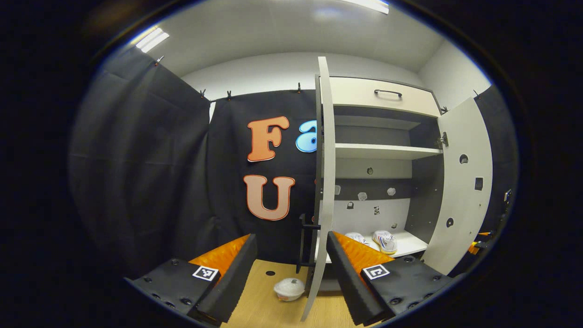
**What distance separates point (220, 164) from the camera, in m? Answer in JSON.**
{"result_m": 1.046}

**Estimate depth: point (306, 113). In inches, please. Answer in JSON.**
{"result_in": 40.2}

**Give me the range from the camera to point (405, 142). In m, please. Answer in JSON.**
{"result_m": 0.697}

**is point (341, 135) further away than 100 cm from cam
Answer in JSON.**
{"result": false}

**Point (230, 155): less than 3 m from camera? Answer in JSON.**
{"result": true}

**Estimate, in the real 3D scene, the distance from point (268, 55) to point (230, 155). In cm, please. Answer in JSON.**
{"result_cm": 145.5}

